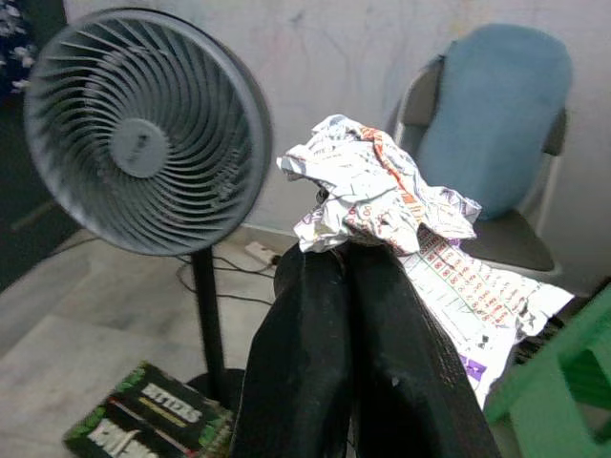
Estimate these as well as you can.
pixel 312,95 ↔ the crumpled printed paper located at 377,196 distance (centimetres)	104.4
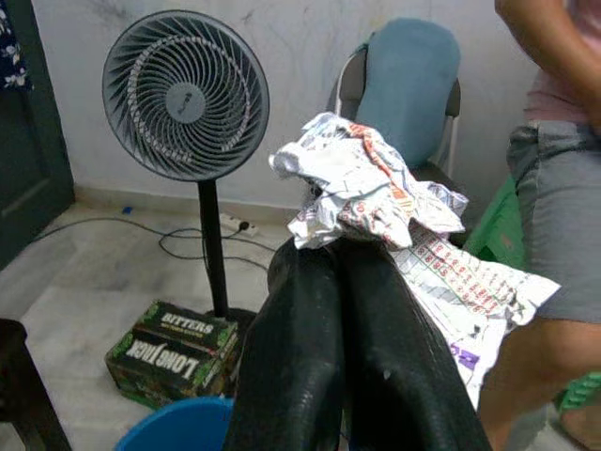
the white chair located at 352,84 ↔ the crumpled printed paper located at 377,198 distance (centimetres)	120.7
